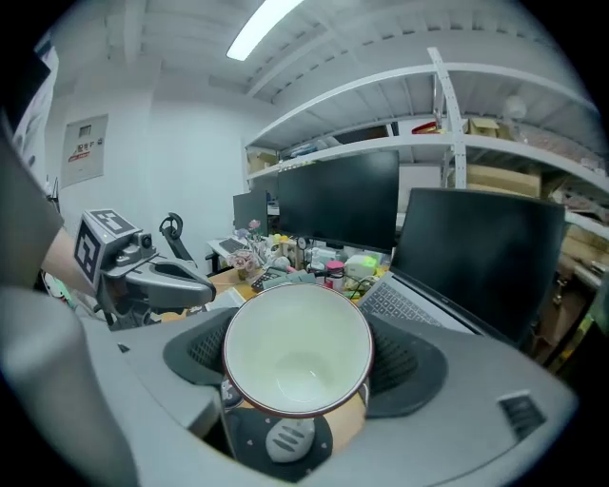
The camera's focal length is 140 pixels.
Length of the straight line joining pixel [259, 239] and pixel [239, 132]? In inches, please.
62.2 inches.

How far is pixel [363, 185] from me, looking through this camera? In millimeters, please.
485 millimeters.

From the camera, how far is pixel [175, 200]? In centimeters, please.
113.7 centimeters.

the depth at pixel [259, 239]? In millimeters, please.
772 millimeters.

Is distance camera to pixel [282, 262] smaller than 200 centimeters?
Yes.

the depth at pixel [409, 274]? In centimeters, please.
30.7 centimeters.

